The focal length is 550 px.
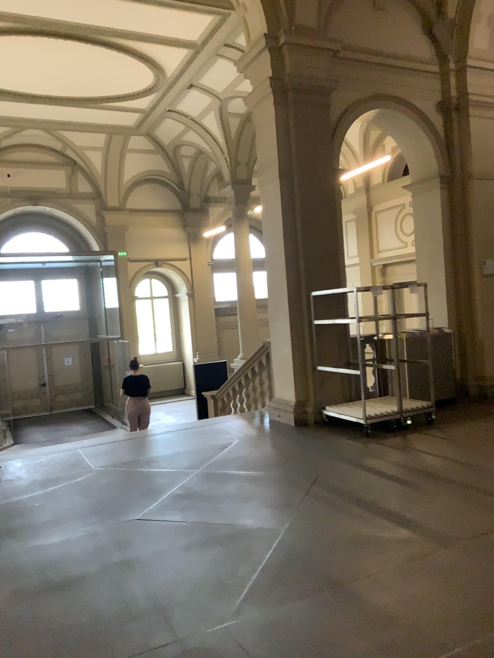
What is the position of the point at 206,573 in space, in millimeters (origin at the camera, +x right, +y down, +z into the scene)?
(-241, 1408, 3146)

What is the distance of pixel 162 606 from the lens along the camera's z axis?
283 cm

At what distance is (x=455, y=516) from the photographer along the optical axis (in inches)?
145

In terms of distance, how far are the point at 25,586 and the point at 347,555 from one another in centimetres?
187

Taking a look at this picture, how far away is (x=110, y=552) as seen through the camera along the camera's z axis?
11.6 ft

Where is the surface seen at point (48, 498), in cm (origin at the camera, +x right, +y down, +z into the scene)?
(-167, 144, 462)

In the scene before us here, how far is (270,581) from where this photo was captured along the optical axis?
118 inches

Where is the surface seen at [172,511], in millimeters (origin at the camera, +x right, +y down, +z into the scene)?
(-569, 1390, 4145)

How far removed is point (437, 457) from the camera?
4.98 metres

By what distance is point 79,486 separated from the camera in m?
4.90

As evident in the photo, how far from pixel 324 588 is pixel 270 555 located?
50cm

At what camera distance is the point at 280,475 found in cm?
478

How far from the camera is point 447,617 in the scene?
101 inches

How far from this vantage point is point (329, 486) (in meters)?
4.43
